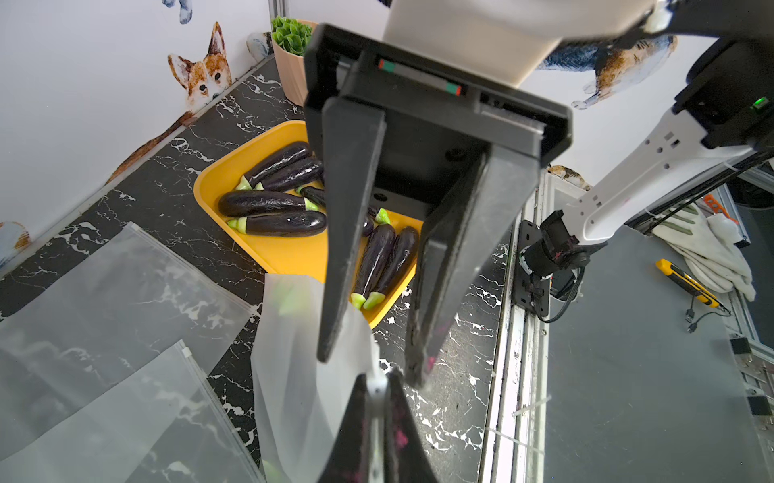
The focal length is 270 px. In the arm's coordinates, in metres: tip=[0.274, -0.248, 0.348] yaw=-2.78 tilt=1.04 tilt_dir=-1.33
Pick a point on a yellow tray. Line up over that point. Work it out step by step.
Yellow tray: at (283, 255)
Going straight down, the gripper lands at: (330, 407)
Offset right in the image ≈ -0.096 m
Offset up in the image ≈ 0.205 m
Image right, in the arm's axes = (cos(yaw), sin(yaw)) = (cos(-2.78), sin(-2.78)) = (-0.935, -0.354)
Image up, in the arm's axes = (-sin(yaw), cos(yaw)) = (0.354, -0.935)
Move = offset right * image right + offset up * image up = -0.096 * (-0.935, -0.354) + 0.205 * (0.354, -0.935) = (0.162, -0.158) m
Target = tip + move = (0.274, -0.248) + (0.162, -0.158) = (0.436, -0.406) m
Length of the move = sqrt(0.162^2 + (-0.158)^2) = 0.226 m
Lined up before moving (within 0.02 m)? 0.226 >= 0.02, so no
